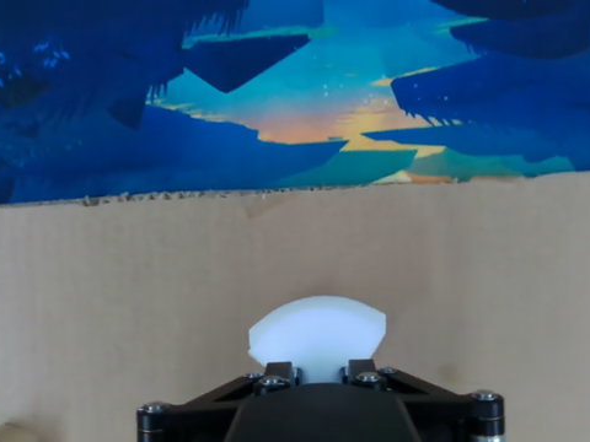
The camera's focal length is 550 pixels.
how far away is the point at (542, 283) from the camera in this shot
Give it in inches. Tell me briefly.
Its depth is about 12.0 in.
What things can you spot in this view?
A black gripper, a white piece with a curved edge, a tan surface and a blue picture with orange and teal patches.
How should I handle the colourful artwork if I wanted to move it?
Gently, by its edges, without creasing it.
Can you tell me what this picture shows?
A black gripper holds or sits over a pale white piece with a curved edge above a plain tan surface, with a colourful, mostly blue printed or painted picture along the top.
What's the depth of point (221, 285) in this frame? Give it in inches. Tell me briefly.
12.1 in from the camera.
